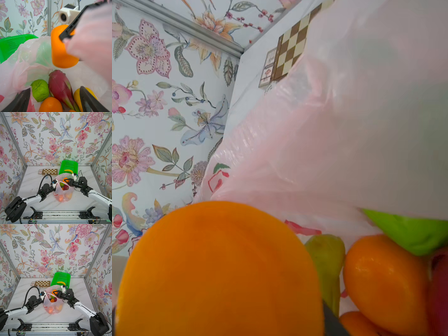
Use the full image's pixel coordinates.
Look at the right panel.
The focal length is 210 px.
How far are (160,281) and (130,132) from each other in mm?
700

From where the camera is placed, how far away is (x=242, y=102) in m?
0.649

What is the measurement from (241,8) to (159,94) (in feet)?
1.169

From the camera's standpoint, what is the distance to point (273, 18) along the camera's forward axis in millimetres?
626

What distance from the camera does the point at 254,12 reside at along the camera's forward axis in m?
0.612

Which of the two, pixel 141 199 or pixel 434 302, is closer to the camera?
pixel 434 302

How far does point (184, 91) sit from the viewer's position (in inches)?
26.79

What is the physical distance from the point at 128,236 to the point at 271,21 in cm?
77.8

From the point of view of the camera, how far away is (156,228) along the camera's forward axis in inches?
2.54

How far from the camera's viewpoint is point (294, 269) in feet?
0.234

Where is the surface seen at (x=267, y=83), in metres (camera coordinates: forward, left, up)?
(0.510, 0.033, 0.189)

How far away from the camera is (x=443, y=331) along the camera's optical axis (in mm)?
160

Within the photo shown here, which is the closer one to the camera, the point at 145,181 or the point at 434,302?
the point at 434,302

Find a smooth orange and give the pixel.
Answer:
[218, 274]

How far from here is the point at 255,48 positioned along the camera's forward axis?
65.2cm

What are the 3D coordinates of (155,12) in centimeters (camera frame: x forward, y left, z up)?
(58.6, 39.7, 47.4)

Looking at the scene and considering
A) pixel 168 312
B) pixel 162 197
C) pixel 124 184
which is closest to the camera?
pixel 168 312

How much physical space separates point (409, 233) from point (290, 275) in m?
0.146
